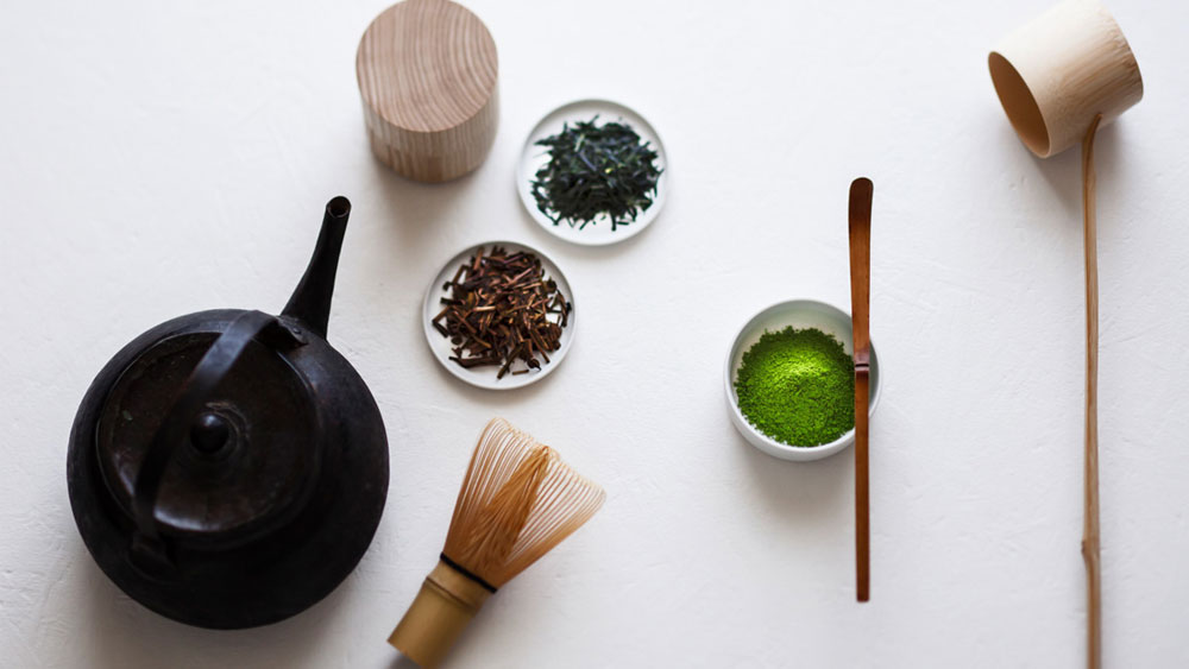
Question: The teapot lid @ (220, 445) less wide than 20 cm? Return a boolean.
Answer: true

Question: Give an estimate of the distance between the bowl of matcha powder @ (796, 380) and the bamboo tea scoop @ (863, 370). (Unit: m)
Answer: 0.050 m

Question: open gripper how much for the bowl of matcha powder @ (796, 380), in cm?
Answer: 7.1 cm

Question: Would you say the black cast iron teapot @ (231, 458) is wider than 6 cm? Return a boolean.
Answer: true

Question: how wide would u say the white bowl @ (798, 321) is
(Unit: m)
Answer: 0.069 m

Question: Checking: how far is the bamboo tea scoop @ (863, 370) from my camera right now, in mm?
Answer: 656 mm

